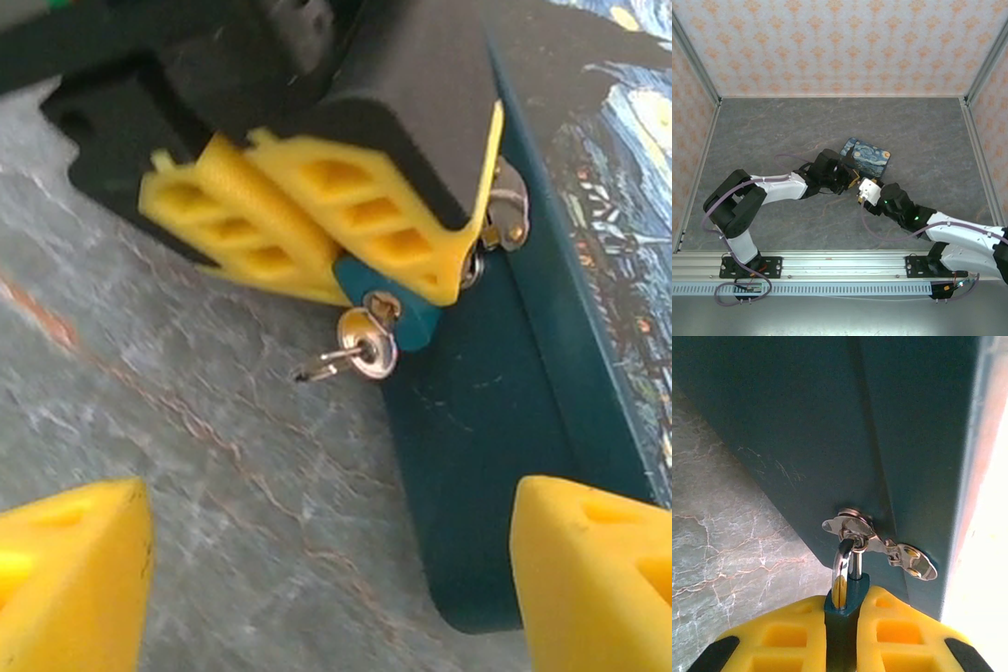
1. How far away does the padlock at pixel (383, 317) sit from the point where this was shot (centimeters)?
about 14.4 cm
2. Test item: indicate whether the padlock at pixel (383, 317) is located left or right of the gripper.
right
